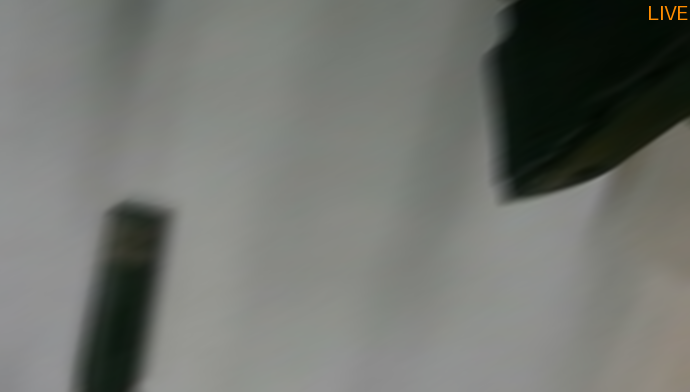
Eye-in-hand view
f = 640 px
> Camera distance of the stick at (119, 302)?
around 182 millimeters
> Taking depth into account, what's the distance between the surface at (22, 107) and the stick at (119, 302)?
around 63 millimeters
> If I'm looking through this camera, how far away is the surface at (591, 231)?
around 221 millimeters
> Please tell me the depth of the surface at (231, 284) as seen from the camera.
around 198 millimeters
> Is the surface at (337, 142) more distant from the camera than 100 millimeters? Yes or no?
yes
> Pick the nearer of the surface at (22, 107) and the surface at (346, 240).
the surface at (22, 107)
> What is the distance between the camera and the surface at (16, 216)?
around 176 millimeters
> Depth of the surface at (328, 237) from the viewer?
around 201 millimeters
